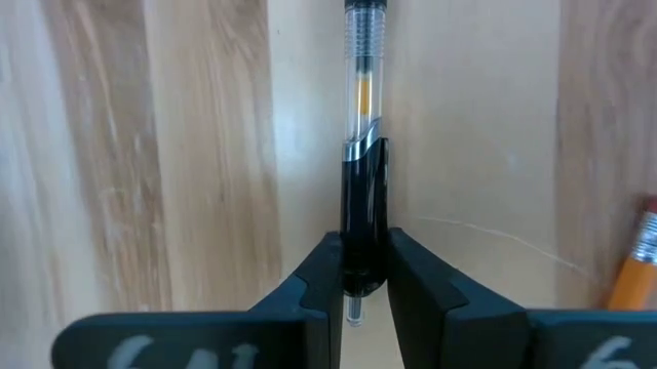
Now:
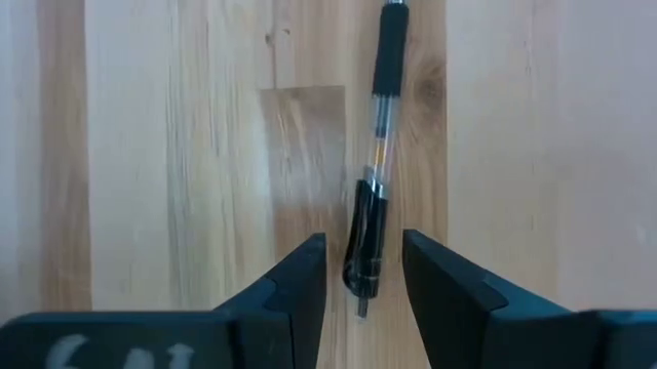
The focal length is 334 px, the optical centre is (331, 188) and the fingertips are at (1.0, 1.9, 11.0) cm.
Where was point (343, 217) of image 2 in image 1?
[154, 152]
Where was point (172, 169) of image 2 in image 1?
out of view
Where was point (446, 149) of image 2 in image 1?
[268, 54]
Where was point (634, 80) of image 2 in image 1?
out of view
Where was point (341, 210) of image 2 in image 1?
[150, 143]
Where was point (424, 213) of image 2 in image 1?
[246, 138]
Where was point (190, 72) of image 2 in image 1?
out of view
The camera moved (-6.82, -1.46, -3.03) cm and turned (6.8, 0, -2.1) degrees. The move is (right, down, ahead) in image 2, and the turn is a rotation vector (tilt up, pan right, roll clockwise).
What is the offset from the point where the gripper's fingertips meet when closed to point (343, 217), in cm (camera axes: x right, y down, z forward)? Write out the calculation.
Match in image 1: (154, 152)
Lens distortion: small
With the camera's turn undone = (154, 152) rotated by (-6.8, 0, 2.1) degrees = (156, 185)
Disparity in x = 156 - 343 = -187 px
Pixels from centre = 156 - 331 = -175 px
Depth = (focal length × move right - pixels from centre × move ahead) / disparity = (334 × (-6.82) - (-175) × (-3.03)) / (-187) = (-2277.88 - 530.25) / (-187) = -2808.13 / (-187) = 15.0 cm
Right of the camera = (x - centre x) × depth / focal length = (343 - 331) × 15.0 / 334 = 0.5 cm
Down from the camera = (y - centre y) × depth / focal length = (217 - 188) × 15.0 / 334 = 1.3 cm
From the fingertips = (right, down, depth) - fingertips = (0.5, 1.3, 15.0) - (1.0, 1.9, 11.0) = (-0.5, -0.6, 4.0) cm
If I closed now, would that point be between the fingertips? no
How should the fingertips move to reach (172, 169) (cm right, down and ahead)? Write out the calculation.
Match in image 1: out of view, so can't triangulate
Depth ≈ 16.0 cm
Right of the camera = (x - centre x) × depth / focal length = (172 - 331) × 16.0 / 334 = -7.6 cm
Down from the camera = (y - centre y) × depth / focal length = (169 - 188) × 16.0 / 334 = -0.9 cm
From the fingertips = (right, down, depth) - fingertips = (-7.6, -0.9, 16.0) - (1.0, 1.9, 11.0) = (-8.6, -2.8, 5.0) cm
If I closed now, would that point be between the fingertips? no
